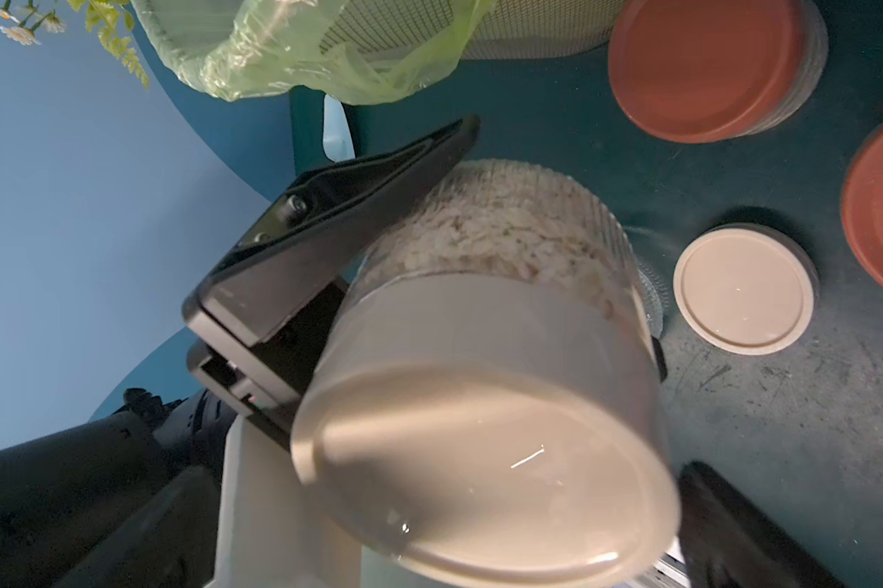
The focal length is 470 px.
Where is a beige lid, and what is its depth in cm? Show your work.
Pixel: (744, 281)
Endpoints: (728, 351), (760, 226)
Size in pixels = √((760 - 728)² + (351 - 226)²) = 129 px
True size ≈ 8.3 cm
Depth = focal length × true size / size in pixels = 470 × 8.3 / 129 = 30.2 cm
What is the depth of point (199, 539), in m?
0.09
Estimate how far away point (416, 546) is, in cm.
11.3
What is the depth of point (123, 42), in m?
0.42
